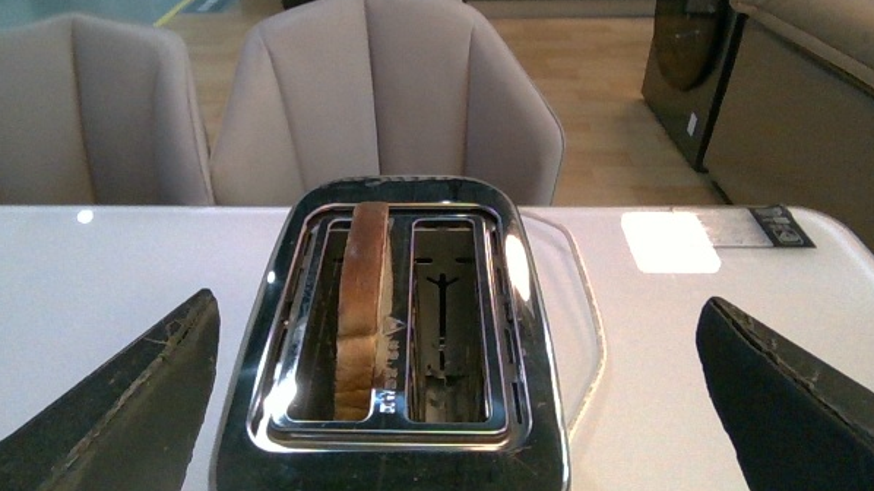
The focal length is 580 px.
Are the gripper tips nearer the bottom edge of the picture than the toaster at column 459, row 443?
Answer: no
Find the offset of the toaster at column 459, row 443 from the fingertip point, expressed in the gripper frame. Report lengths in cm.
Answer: right: 1.3, then down: 14.1, then forward: 7.6
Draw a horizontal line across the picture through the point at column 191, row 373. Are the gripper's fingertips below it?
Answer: no
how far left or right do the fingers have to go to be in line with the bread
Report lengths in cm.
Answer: left: 2.8
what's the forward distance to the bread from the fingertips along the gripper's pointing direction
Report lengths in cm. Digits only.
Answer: 13.0
